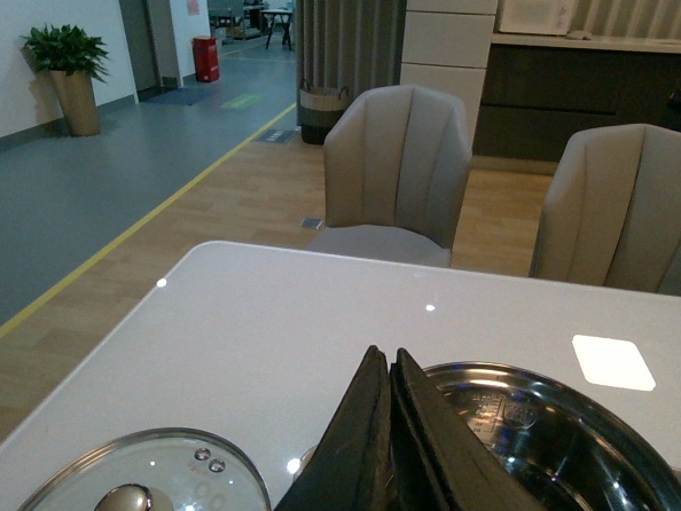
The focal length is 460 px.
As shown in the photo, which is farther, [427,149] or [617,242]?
[427,149]

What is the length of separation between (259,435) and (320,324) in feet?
0.687

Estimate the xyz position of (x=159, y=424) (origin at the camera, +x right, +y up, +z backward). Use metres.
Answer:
(-0.208, -0.195, -0.522)

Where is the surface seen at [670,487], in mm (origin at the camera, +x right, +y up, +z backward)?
(219, -155, -296)

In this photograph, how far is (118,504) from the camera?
35.8 cm

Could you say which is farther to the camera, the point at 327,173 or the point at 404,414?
the point at 327,173

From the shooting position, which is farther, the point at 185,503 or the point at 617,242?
the point at 617,242

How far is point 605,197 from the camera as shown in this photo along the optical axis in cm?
113.1

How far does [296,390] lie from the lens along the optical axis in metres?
0.567

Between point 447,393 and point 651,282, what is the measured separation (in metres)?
1.067

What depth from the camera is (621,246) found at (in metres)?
1.179

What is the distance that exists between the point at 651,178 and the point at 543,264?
0.327m

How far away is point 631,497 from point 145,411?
490 millimetres

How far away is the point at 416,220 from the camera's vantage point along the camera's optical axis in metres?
1.555

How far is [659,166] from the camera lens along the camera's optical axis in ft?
3.573

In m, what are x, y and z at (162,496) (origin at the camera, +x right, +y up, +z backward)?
(-0.156, -0.211, -0.393)

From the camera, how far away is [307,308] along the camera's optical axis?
2.345 ft

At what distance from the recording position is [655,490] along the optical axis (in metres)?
0.303

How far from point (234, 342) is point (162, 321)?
0.124 meters

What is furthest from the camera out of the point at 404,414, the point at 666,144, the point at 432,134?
the point at 432,134

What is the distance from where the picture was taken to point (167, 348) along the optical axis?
2.068ft

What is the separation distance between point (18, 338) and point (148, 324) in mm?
1504

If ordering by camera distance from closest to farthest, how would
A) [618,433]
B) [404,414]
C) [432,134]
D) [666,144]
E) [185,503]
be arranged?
[404,414] → [618,433] → [185,503] → [666,144] → [432,134]
